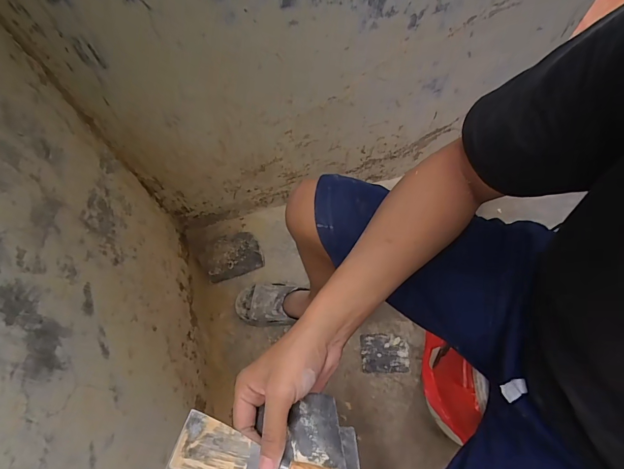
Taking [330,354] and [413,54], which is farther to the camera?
[413,54]

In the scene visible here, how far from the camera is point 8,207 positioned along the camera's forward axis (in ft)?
1.18

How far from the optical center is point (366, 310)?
14.37 inches

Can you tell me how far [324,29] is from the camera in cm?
55.6

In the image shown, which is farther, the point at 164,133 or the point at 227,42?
the point at 164,133

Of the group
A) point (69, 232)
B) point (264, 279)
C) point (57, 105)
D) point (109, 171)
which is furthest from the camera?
point (264, 279)

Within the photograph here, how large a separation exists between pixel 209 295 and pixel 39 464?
619 mm

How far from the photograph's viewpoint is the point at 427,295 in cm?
45.8

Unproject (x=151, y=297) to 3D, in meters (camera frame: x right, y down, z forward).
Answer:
(-0.297, 0.116, 0.647)

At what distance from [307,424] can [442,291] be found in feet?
0.76

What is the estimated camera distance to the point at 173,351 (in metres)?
0.70

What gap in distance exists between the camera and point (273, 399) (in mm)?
298

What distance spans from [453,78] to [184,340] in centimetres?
80.6

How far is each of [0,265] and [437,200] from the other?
43.9 centimetres

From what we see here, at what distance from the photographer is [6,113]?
0.40 m

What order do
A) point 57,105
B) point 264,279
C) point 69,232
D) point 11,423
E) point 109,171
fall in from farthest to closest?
point 264,279, point 109,171, point 57,105, point 69,232, point 11,423

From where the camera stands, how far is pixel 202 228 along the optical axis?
100.1 centimetres

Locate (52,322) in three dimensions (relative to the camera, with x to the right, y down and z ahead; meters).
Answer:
(-0.284, 0.097, 0.383)

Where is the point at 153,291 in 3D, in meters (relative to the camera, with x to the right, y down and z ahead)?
(-0.301, 0.109, 0.664)

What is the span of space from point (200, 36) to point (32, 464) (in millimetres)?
532

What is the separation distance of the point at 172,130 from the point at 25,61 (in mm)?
233

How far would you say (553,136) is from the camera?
0.27 m

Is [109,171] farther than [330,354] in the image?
Yes
